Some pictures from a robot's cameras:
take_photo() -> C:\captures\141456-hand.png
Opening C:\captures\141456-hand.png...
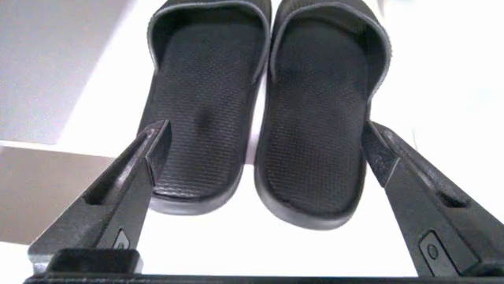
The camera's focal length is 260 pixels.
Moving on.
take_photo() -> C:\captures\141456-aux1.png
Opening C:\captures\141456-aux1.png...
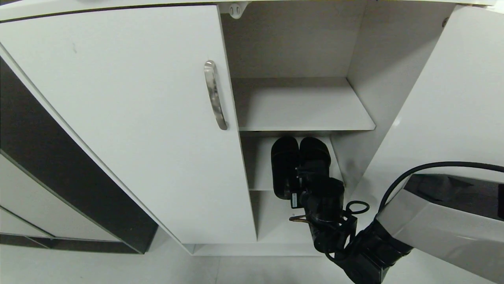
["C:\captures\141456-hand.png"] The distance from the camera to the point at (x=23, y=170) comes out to one hundred sixty-one millimetres.
